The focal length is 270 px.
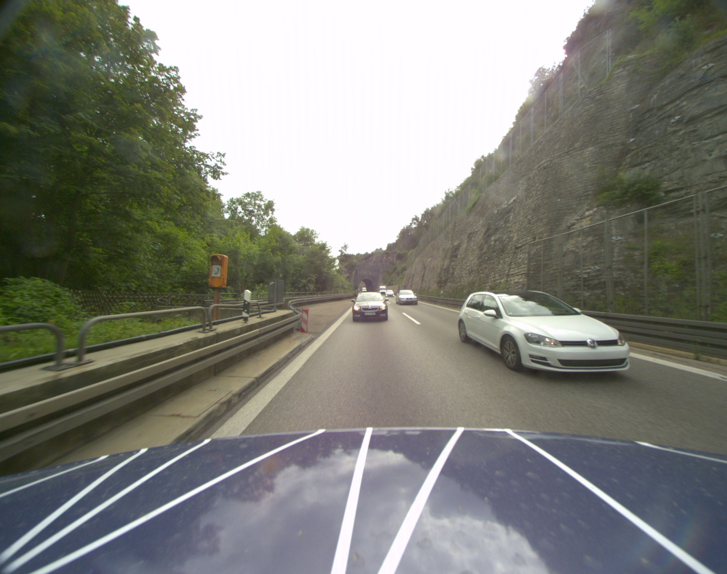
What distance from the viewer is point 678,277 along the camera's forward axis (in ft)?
29.9

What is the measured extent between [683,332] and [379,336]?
7556mm

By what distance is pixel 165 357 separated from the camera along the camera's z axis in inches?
136

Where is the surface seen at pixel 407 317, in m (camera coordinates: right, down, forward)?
(2.53, 1.77, 15.19)

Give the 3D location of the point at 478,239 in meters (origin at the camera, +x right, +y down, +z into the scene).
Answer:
(9.61, -3.90, 22.41)

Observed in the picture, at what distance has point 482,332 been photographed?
6.02 metres

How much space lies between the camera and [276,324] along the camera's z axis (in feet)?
23.6

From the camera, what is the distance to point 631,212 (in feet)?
36.3

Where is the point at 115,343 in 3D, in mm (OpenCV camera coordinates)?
(-4750, 1097, 5270)

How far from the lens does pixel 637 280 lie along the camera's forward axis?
9.98 meters

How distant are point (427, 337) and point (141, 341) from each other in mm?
7700

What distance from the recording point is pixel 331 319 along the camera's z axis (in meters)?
15.3

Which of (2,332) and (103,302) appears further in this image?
(103,302)

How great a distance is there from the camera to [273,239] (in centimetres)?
2766

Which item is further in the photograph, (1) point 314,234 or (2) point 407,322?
(1) point 314,234

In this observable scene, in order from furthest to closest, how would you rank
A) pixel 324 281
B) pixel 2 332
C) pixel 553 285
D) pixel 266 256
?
pixel 324 281
pixel 266 256
pixel 553 285
pixel 2 332

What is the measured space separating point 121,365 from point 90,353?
7.47ft

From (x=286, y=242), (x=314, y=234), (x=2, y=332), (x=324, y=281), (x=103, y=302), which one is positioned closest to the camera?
(x=2, y=332)

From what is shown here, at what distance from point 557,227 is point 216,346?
15.5 meters

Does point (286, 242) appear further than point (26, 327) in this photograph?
Yes

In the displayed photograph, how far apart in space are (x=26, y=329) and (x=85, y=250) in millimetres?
5018

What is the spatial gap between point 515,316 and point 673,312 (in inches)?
205

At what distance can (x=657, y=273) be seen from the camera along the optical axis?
946 centimetres
